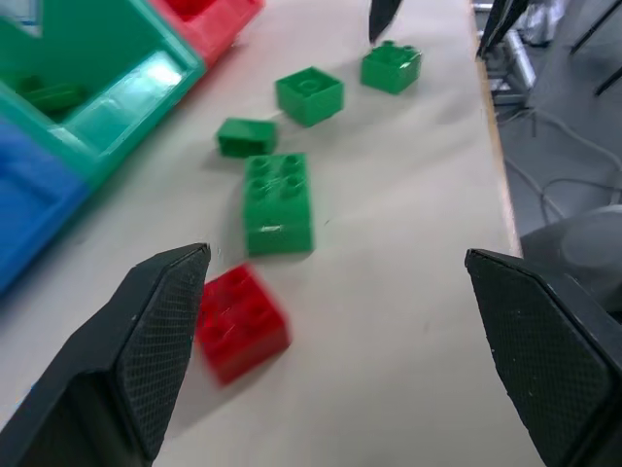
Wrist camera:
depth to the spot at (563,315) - 0.067 metres
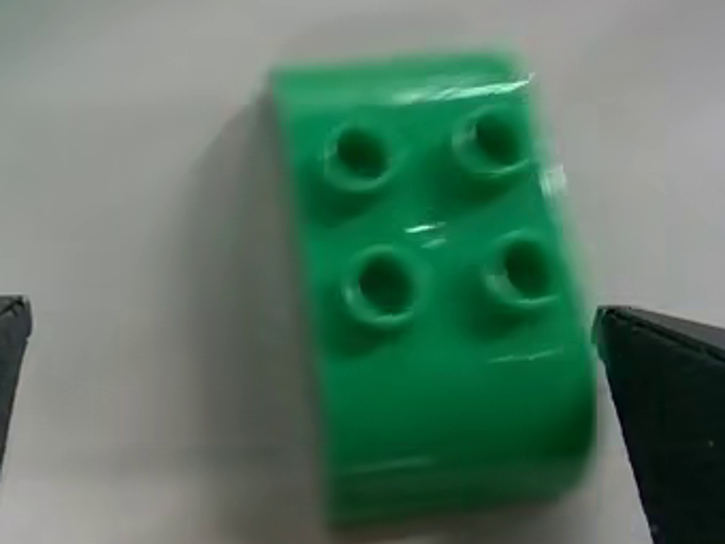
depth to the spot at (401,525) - 0.109 metres
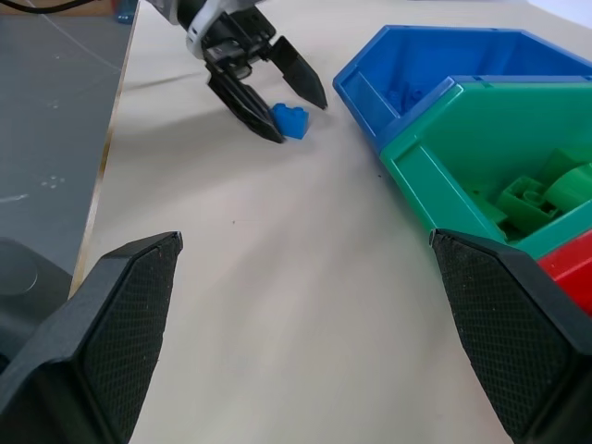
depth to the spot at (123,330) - 0.066 metres
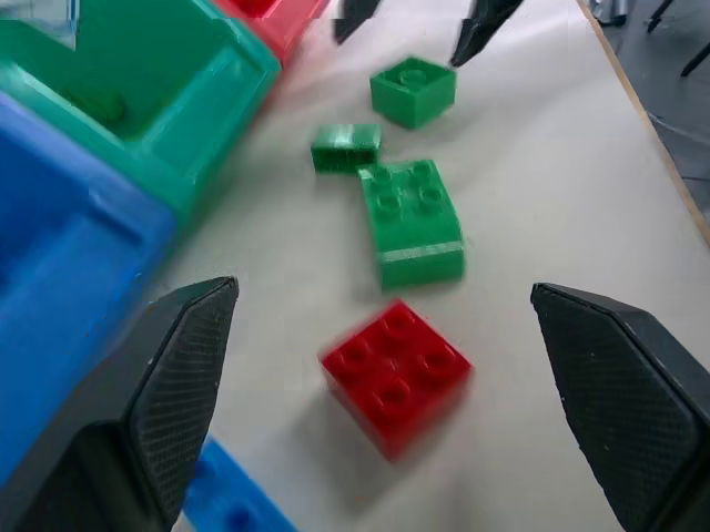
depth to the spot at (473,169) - 0.200 metres
